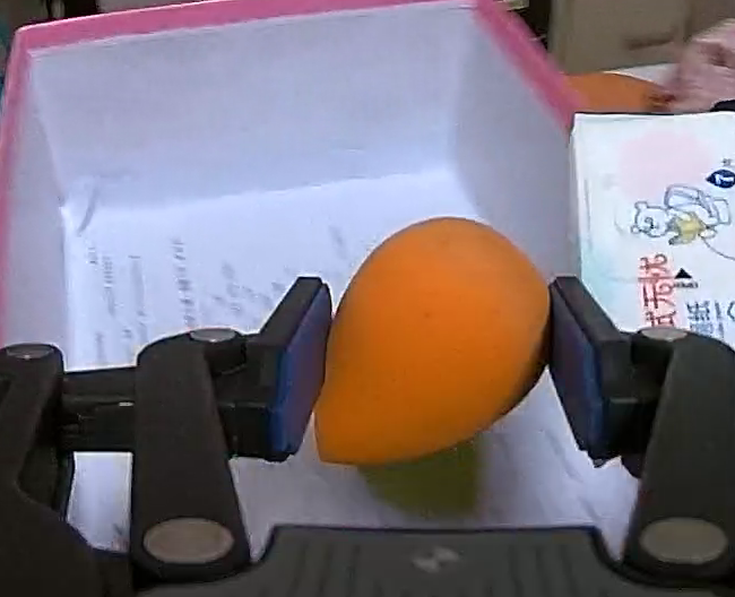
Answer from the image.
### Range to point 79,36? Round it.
32 centimetres

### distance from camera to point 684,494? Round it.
7 centimetres

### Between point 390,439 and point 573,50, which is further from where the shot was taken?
Point 573,50

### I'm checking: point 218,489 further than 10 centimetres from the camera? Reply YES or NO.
NO

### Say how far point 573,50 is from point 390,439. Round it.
127 centimetres

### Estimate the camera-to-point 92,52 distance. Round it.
33 centimetres

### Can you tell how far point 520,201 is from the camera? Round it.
35 centimetres

